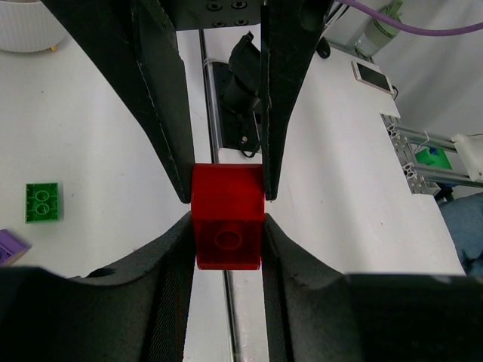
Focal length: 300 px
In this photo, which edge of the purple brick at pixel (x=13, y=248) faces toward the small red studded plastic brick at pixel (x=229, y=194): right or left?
right
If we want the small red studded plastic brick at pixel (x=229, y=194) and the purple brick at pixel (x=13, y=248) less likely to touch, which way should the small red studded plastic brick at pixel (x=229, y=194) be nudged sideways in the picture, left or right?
right
